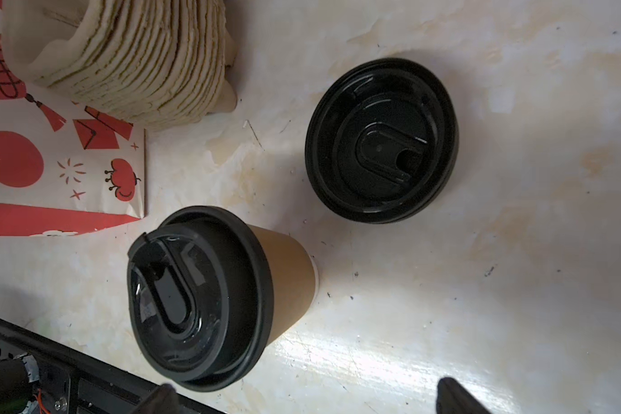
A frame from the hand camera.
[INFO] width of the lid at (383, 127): 0.09 m
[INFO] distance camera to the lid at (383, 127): 0.19 m
